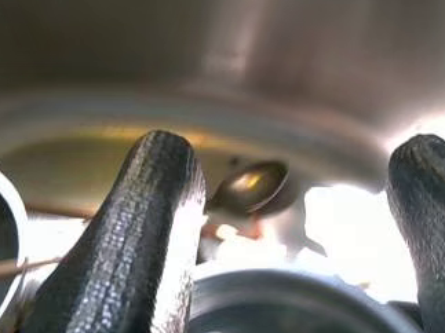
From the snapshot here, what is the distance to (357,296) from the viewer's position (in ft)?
0.878

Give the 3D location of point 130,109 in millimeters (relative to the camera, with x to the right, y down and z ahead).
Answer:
(-69, -44, 426)

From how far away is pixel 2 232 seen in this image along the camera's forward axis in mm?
343

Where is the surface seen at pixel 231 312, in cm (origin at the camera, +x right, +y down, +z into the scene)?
(0.4, 6.8, 27.2)

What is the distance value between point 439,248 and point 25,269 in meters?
0.293

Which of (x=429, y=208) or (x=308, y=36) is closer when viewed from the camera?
(x=429, y=208)

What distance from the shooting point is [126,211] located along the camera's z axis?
0.072 meters

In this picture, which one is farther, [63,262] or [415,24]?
[415,24]

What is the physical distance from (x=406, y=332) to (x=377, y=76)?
6.70 inches

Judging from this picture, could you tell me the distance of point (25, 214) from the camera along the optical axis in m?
0.347

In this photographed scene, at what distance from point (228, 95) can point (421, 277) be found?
0.343 meters

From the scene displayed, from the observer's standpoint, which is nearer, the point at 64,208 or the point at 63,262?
the point at 63,262

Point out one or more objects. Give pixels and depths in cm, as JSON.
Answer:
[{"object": "spoon", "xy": [251, 189], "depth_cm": 40.2}]

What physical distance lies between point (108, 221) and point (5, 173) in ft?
1.142

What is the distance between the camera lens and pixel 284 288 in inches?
10.73

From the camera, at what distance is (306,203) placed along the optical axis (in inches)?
15.92

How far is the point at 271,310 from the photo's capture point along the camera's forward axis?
274 millimetres

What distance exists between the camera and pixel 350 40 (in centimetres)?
35.7
